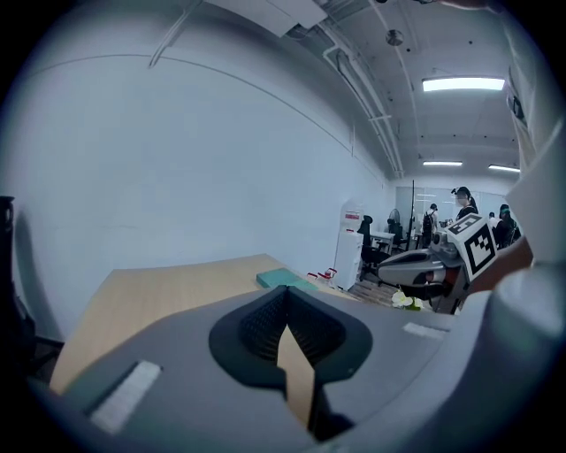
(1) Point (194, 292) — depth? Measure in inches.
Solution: Around 17.4 inches.
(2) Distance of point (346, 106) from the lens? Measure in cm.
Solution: The camera is 174.3 centimetres from point (346, 106).
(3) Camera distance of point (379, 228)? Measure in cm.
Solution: Close to 349.6 centimetres.
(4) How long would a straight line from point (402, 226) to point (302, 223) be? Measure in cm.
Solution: Close to 464.4 centimetres.
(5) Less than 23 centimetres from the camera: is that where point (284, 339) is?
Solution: no
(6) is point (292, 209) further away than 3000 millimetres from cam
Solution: no
